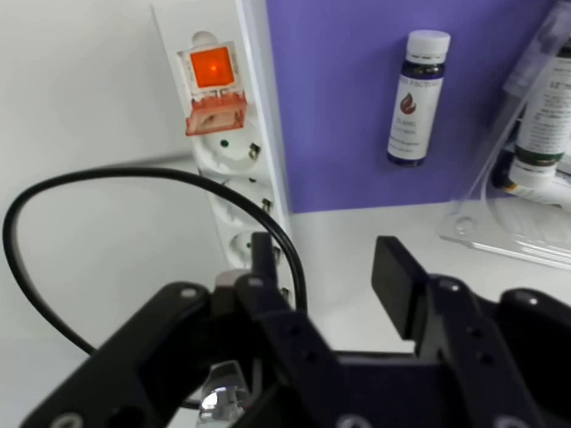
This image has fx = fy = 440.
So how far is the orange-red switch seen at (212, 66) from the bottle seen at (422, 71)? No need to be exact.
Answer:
5 in.
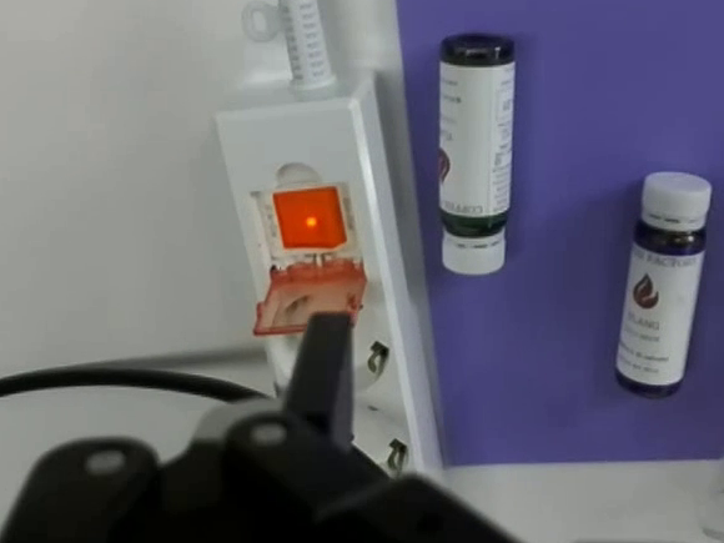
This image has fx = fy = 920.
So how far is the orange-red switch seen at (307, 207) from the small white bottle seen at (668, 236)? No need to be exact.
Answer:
5 in.
